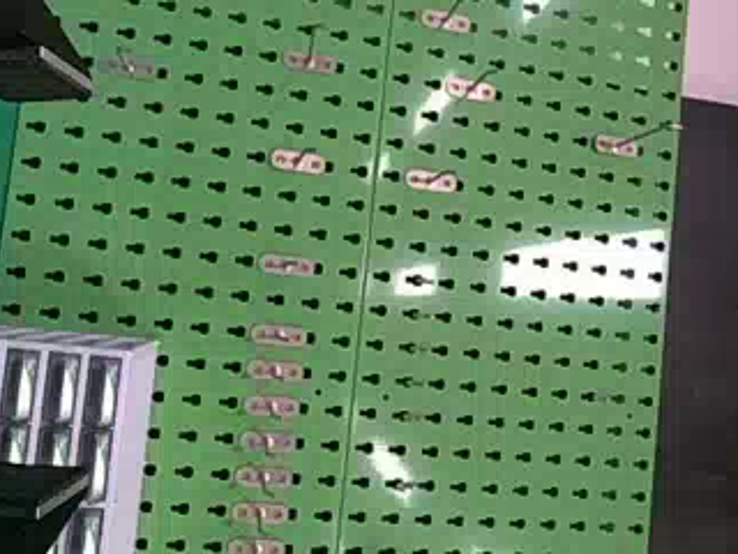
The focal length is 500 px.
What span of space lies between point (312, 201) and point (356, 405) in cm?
30.0

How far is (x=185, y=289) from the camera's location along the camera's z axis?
2.209ft

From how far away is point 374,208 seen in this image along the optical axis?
2.418ft

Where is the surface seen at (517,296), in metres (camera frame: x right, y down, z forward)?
(0.225, 0.030, 0.780)

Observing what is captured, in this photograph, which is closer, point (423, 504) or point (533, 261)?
point (423, 504)

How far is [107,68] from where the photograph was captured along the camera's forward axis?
662 millimetres

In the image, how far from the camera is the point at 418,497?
0.735 meters

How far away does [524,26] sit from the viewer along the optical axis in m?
0.801

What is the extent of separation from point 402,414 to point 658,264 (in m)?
0.479

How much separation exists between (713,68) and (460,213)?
663 mm

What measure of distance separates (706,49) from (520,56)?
0.482m

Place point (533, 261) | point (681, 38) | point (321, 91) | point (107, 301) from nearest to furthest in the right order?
point (107, 301) < point (321, 91) < point (533, 261) < point (681, 38)

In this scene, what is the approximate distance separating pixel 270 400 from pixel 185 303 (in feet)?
0.594

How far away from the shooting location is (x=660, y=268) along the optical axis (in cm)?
83.5

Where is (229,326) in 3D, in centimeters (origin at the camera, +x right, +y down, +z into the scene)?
(-19.6, 7.0, 68.4)

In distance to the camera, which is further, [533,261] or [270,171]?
[533,261]

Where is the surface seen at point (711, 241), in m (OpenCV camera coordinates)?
(0.610, -0.064, 0.936)

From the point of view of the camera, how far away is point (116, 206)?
0.657 m

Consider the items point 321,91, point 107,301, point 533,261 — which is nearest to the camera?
point 107,301

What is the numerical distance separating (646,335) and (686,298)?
0.156 m

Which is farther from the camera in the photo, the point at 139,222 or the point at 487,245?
the point at 487,245

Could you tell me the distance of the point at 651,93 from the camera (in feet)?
2.776

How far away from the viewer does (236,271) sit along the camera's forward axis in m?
0.690
